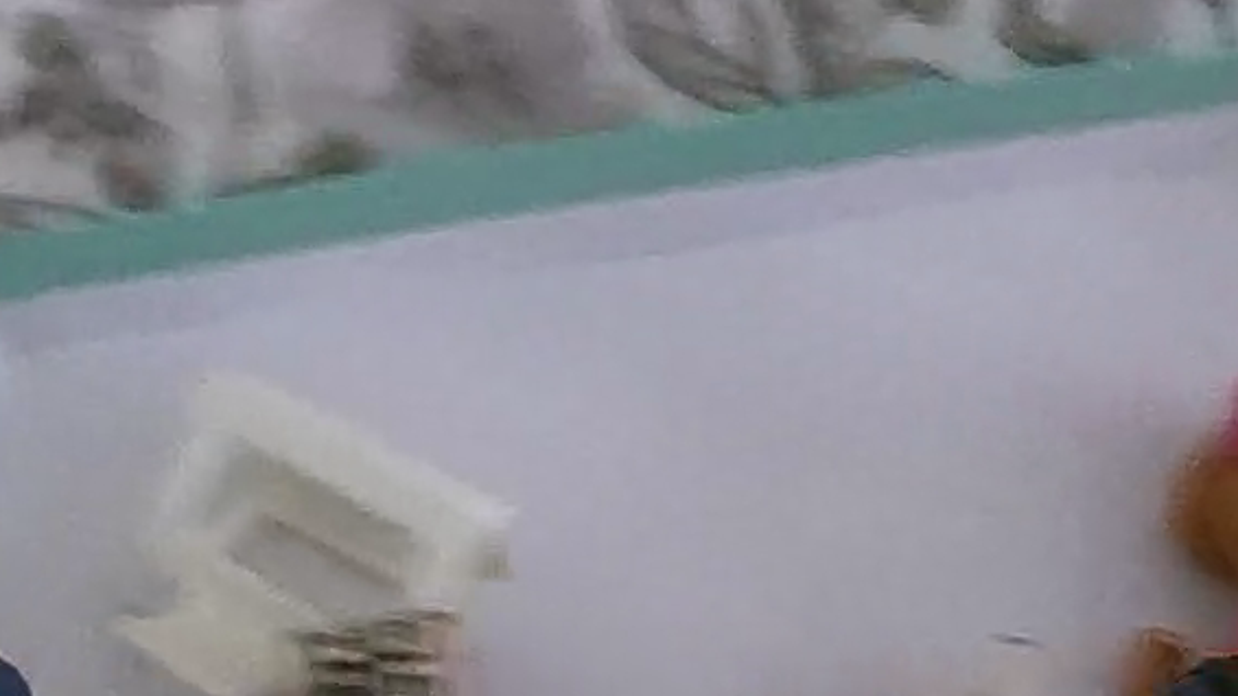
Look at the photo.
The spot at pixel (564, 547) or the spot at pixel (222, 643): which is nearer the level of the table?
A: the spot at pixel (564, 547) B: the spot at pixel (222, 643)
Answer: A
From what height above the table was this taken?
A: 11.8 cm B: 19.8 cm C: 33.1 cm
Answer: B
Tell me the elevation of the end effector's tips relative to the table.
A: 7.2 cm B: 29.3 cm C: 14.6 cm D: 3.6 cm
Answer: A
